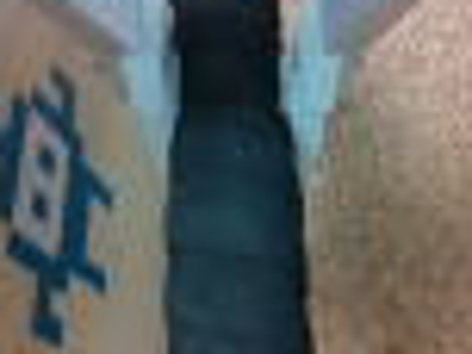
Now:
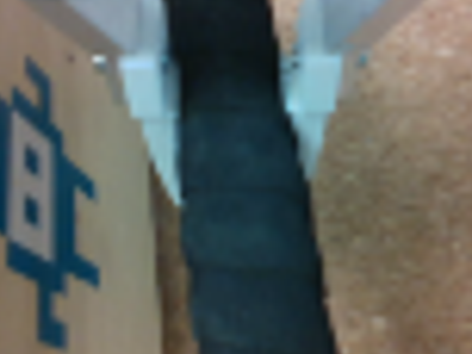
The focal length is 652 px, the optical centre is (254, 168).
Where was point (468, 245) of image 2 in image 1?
out of view
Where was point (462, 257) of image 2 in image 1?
out of view
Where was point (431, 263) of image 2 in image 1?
out of view
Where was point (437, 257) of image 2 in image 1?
out of view
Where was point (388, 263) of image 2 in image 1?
out of view
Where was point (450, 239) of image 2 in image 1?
out of view
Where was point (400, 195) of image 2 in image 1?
out of view
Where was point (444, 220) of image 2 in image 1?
out of view
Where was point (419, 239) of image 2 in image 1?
out of view
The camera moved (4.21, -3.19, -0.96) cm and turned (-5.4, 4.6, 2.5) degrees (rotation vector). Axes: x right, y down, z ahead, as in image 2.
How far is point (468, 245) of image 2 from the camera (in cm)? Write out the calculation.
Same point in image 1: out of view, so can't triangulate
Estimated depth: about 27.9 cm
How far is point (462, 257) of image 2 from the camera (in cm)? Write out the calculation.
Same point in image 1: out of view, so can't triangulate
Estimated depth: about 27.7 cm
